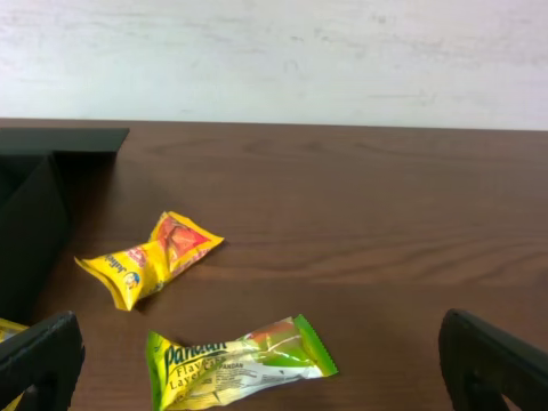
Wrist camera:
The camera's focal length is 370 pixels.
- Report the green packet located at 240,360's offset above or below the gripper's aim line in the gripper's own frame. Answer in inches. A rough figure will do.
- 5 inches down
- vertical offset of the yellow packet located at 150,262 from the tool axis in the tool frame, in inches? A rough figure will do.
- 4 inches down
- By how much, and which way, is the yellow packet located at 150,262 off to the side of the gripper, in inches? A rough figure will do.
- 3 inches left
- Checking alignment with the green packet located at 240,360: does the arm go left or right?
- left
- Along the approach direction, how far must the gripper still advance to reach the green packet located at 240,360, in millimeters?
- 108 millimeters
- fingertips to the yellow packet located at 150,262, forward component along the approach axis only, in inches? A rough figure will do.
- 7 inches
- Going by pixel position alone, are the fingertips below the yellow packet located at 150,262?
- yes
